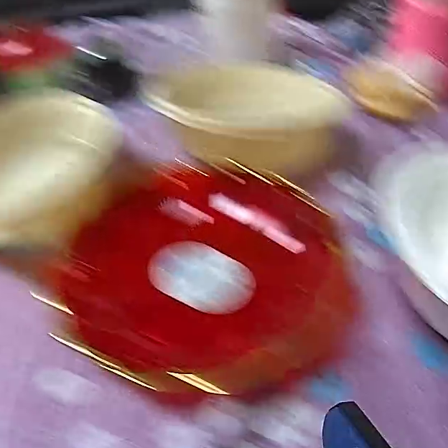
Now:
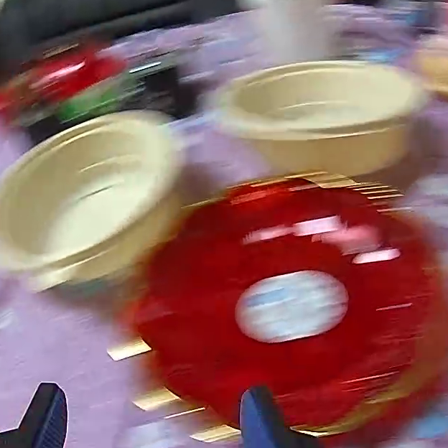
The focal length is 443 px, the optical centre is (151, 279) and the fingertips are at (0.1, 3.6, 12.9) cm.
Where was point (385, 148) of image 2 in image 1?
[306, 151]
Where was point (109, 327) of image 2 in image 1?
[31, 283]
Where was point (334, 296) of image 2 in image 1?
[244, 274]
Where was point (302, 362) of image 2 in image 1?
[210, 328]
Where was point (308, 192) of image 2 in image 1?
[229, 182]
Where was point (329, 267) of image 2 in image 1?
[242, 248]
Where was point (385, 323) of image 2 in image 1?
[289, 300]
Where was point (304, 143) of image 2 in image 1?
[231, 138]
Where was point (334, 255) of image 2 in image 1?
[248, 238]
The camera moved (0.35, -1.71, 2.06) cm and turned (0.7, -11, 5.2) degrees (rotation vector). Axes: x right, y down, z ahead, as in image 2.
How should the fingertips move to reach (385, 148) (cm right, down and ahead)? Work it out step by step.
In image 1: (306, 151)
Lens distortion: too large to triangulate
Depth ≈ 25.1 cm
Right of the camera ≈ 15.4 cm
Down from the camera ≈ -8.5 cm
Offset = (right, down, depth) - fingertips = (15.4, -8.5, 25.1) - (0.1, 3.6, 12.9) = (15.3, -12.1, 12.2) cm
Would closing now pinch that exact spot? no
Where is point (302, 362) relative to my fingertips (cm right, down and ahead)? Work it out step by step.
In image 1: (210, 328)
Lens distortion: too large to triangulate
Depth ≈ 18.8 cm
Right of the camera ≈ 6.8 cm
Down from the camera ≈ 3.7 cm
Offset = (right, down, depth) - fingertips = (6.8, 3.7, 18.8) - (0.1, 3.6, 12.9) = (6.7, 0.1, 5.9) cm
Would closing now pinch that exact spot? no
